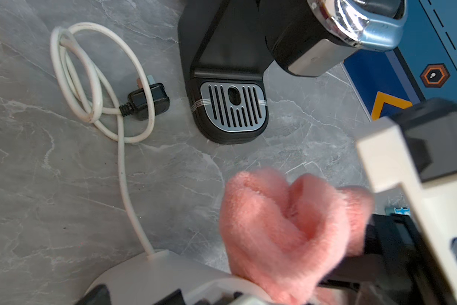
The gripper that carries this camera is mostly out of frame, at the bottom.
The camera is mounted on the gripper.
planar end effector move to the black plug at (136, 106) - left: 113 mm, up: 7 mm
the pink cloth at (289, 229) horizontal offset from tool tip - right: 32 mm
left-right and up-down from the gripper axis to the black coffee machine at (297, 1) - right: 46 mm, up: 101 mm
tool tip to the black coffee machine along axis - 154 mm
